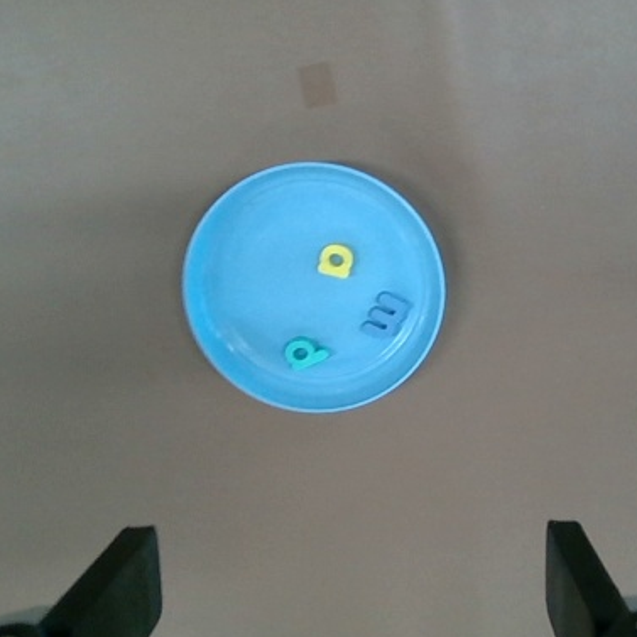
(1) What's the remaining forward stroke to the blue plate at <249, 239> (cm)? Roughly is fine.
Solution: Roughly 35 centimetres.
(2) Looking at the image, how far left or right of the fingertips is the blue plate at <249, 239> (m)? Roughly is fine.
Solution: Probably 0.10 metres left.
